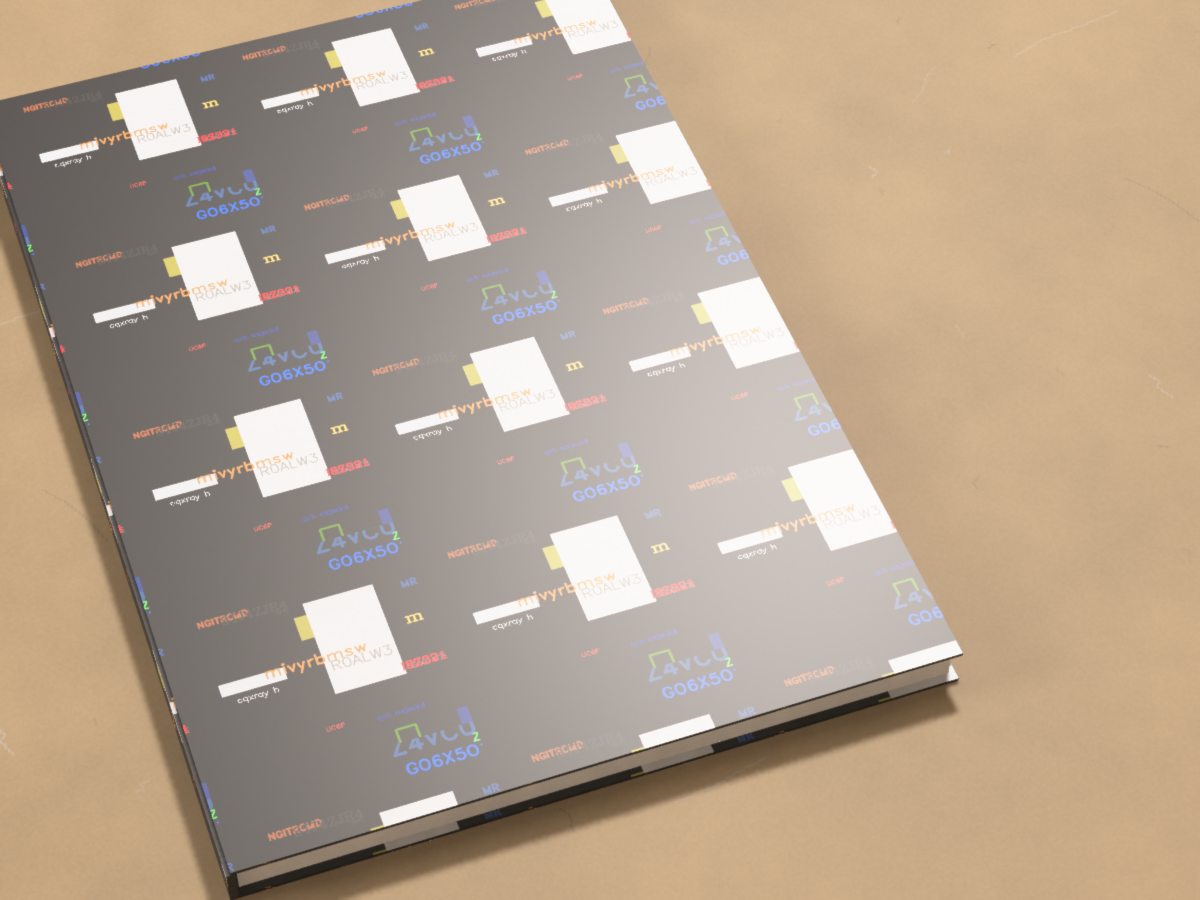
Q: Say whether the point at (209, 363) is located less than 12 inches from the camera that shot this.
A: No.
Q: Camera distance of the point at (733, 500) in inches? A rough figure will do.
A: 26 inches.
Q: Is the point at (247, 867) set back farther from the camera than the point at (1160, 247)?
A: No.
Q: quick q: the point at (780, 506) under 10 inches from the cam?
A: No.
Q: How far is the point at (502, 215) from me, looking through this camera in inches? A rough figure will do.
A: 28 inches.
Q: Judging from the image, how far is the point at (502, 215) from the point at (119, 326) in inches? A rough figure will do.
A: 4 inches.
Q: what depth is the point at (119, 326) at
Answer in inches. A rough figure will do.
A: 27 inches.
